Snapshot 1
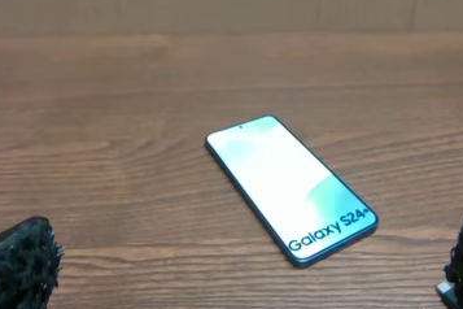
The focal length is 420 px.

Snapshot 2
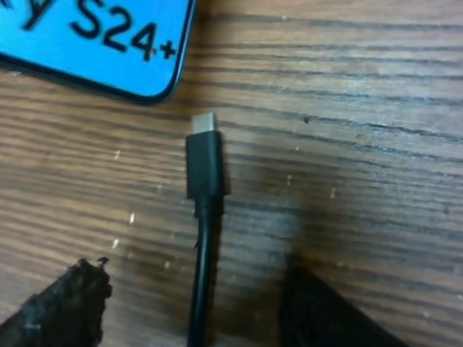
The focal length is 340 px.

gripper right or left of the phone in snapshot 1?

left

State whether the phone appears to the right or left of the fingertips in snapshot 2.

left

